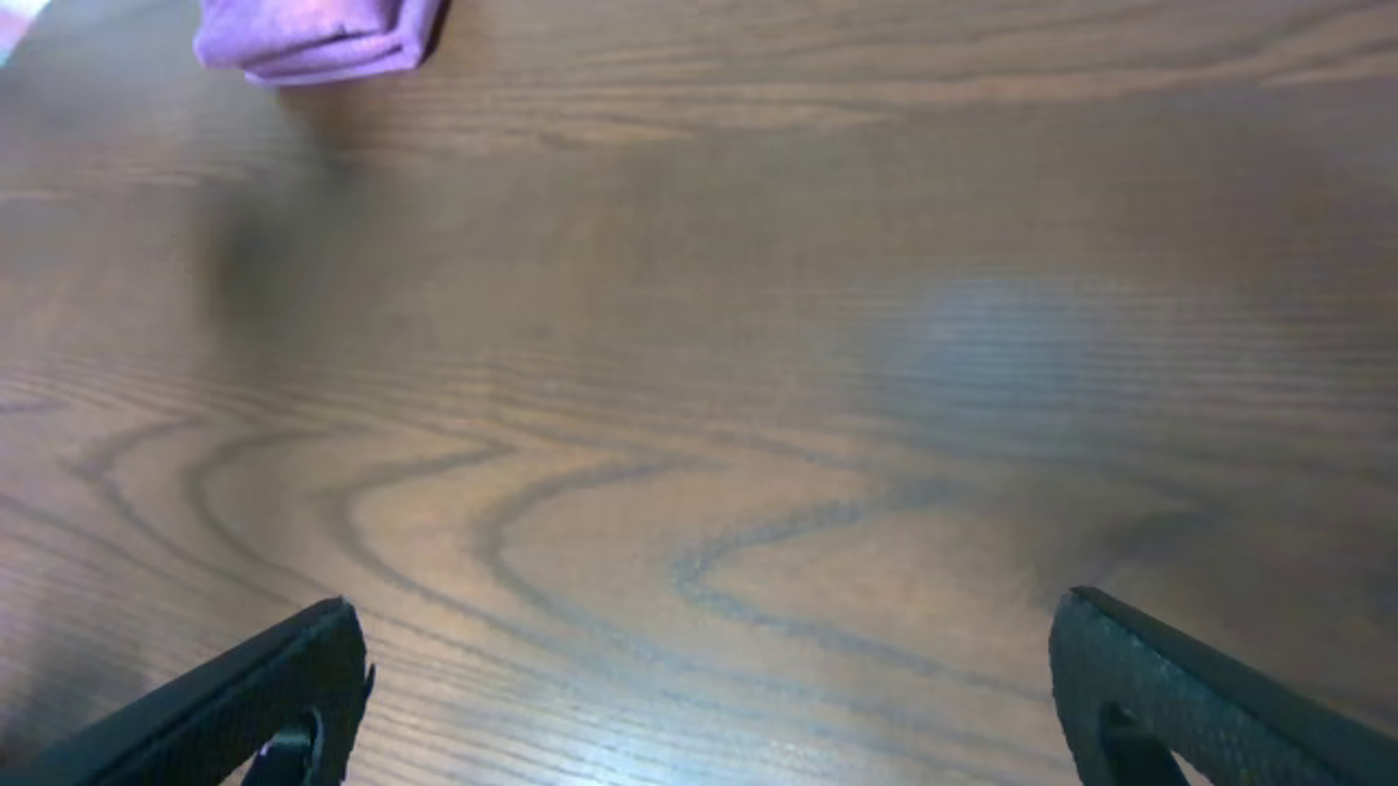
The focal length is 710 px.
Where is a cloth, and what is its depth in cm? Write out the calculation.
Pixel: (302, 42)
Endpoints: (195, 42), (427, 42)
Span in pixels = 427 - 195 = 232 px
True span ≈ 16.7 cm
Depth = focal length · true span / span in pixels = 710 · 16.7 / 232 = 51.1 cm
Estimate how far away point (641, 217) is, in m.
0.365
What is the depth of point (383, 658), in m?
0.313
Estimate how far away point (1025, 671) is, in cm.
23.1
